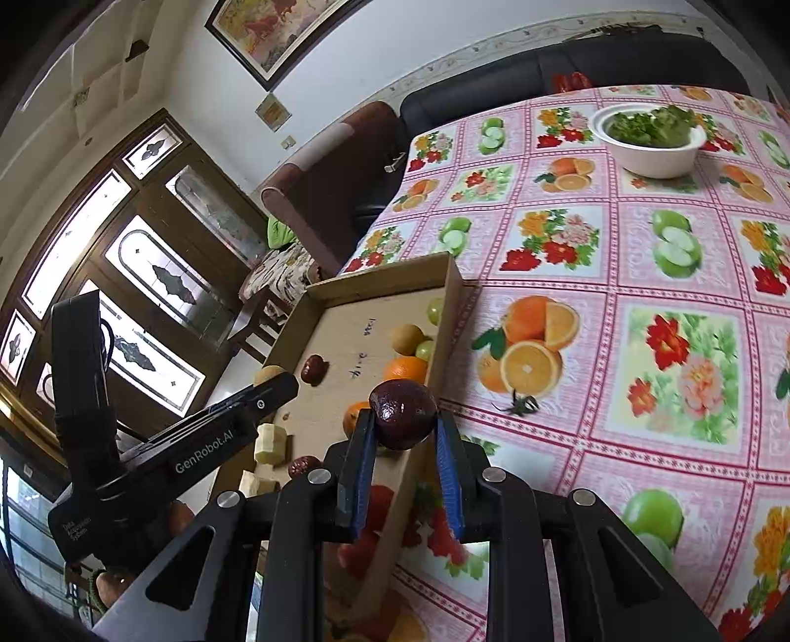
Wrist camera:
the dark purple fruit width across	24 millimeters
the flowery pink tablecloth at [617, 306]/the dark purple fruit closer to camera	The dark purple fruit
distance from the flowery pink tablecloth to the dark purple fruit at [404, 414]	178 millimeters
